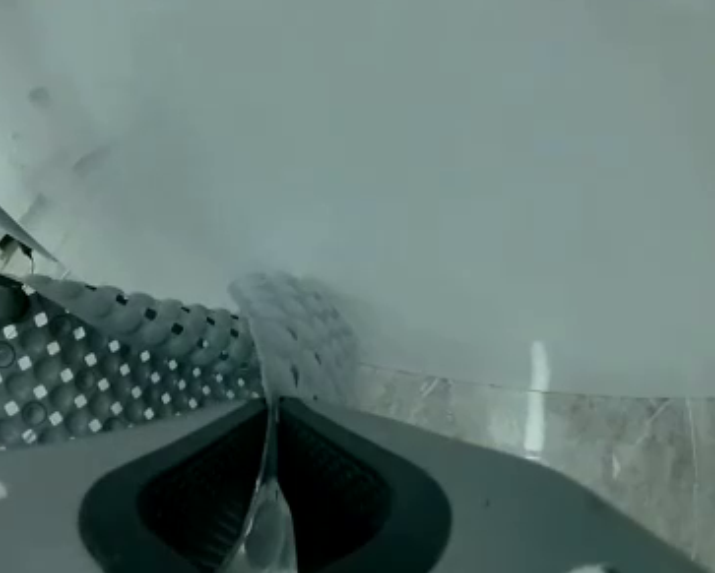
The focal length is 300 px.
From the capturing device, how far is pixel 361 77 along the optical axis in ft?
0.508

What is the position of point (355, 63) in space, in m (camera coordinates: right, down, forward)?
(0.005, -0.127, 0.150)

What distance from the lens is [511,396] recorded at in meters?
0.342

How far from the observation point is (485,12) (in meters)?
0.119

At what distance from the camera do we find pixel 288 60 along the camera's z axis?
15.2 cm

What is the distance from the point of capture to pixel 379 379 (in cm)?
38.3

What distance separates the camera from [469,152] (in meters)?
0.175

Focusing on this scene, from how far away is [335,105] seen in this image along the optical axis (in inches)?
6.67

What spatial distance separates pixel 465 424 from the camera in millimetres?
336

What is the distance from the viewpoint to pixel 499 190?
18.7 cm
